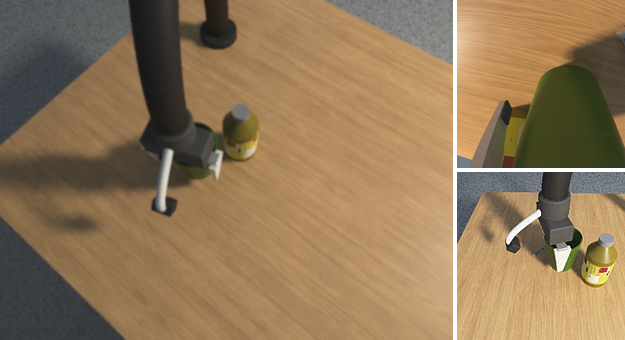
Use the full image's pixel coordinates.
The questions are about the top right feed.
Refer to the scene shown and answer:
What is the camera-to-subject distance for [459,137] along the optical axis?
1.038 ft

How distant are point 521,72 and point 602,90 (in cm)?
8.7

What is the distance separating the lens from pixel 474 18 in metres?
0.102

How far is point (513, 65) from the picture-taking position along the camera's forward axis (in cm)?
13.3

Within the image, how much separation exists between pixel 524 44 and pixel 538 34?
16mm

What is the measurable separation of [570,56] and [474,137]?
0.286 m

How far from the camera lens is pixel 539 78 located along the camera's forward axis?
0.142m

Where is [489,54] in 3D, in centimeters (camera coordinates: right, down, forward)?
(-4.9, -2.7, 12.7)

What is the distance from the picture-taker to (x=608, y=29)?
0.316 feet

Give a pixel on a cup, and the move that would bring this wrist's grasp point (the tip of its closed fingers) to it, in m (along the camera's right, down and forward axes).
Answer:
[570, 125], offset (-0.013, 0.008, -0.028)

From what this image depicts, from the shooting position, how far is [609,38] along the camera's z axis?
0.102 meters

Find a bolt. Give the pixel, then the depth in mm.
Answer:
(624,35), 88 mm

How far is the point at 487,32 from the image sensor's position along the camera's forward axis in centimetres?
11.0

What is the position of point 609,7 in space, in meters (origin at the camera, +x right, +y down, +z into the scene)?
(0.046, -0.055, 0.084)

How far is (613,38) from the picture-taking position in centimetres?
10.1
